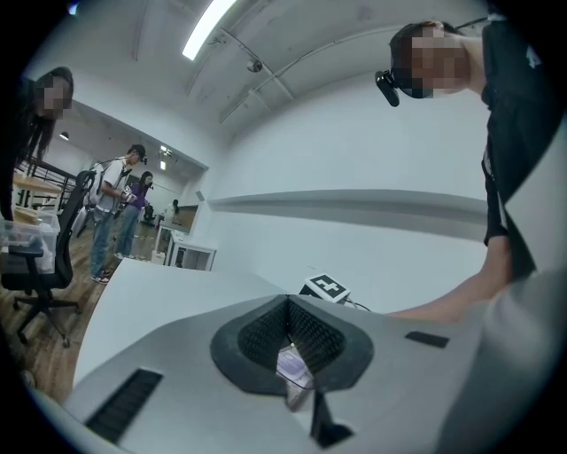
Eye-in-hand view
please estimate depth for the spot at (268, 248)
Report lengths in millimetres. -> Around 1186 mm
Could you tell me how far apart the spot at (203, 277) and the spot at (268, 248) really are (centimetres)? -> Around 59.2 cm
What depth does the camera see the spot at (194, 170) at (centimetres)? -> Around 474.9 cm
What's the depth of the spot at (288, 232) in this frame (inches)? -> Around 43.1 in
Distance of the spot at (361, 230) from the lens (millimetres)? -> Around 746 mm
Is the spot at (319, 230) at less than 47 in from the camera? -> Yes
